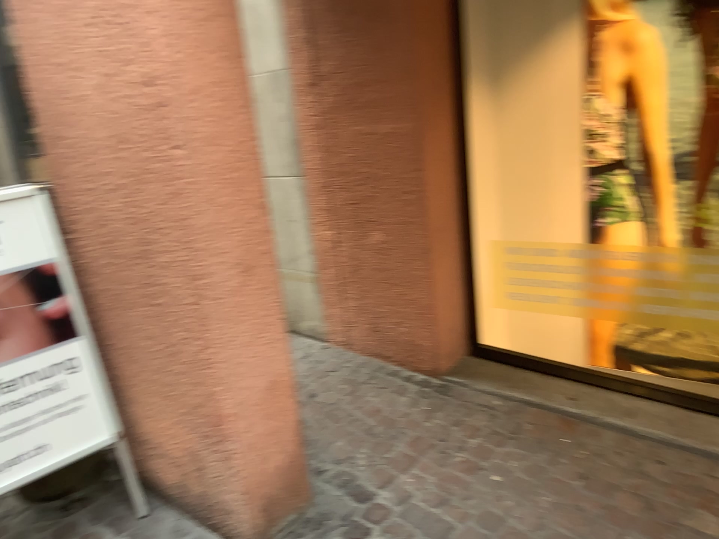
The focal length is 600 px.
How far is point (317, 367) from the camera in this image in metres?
2.89

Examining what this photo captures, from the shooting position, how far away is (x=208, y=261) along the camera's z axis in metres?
1.67

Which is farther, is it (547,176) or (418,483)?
(547,176)

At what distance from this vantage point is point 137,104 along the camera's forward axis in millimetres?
1496

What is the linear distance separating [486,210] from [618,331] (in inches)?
37.7

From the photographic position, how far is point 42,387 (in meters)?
1.89

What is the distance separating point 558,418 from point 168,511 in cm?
152

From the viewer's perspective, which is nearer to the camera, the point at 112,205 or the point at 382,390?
the point at 112,205

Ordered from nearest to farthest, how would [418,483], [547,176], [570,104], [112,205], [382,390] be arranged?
[112,205] < [418,483] < [382,390] < [570,104] < [547,176]

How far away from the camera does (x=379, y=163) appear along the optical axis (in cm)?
257

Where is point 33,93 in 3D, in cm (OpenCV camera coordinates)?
(-95, -53, 177)

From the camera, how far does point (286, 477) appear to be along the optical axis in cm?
200

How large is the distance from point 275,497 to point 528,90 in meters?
2.34

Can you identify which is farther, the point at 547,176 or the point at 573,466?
the point at 547,176

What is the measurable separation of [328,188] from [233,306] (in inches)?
44.7

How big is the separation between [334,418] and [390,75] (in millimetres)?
1449

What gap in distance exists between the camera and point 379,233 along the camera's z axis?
8.75ft

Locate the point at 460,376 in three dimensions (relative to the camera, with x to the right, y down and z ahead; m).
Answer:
(0.49, 0.49, 2.71)

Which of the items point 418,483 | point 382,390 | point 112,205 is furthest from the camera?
point 382,390

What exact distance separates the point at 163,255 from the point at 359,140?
1.21 metres

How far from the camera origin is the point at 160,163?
5.05ft

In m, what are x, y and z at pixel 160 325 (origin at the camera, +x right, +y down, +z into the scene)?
(-0.56, 0.16, 1.73)

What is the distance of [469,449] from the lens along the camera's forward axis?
2254mm
